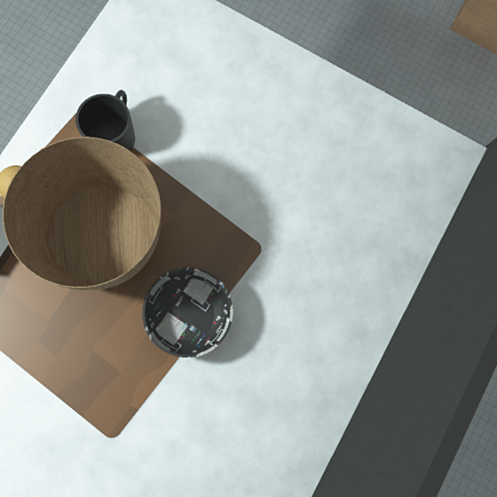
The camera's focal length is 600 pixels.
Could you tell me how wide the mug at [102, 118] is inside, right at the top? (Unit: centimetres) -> 8.5 cm.
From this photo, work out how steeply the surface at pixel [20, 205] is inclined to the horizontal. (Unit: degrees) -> 84 degrees.
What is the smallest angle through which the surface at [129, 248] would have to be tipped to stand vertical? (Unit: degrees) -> 90 degrees.
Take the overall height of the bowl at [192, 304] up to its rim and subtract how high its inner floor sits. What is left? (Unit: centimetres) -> 4.7 cm.
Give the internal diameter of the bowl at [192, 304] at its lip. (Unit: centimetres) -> 14.5 cm.
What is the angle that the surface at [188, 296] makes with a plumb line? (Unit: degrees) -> 90 degrees.
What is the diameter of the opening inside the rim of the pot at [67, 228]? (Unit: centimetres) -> 23.6 cm.
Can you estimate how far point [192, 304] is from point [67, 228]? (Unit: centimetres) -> 26.5 cm.
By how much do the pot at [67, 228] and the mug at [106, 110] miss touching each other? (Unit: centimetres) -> 2.7 cm.
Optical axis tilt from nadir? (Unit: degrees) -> 12 degrees.
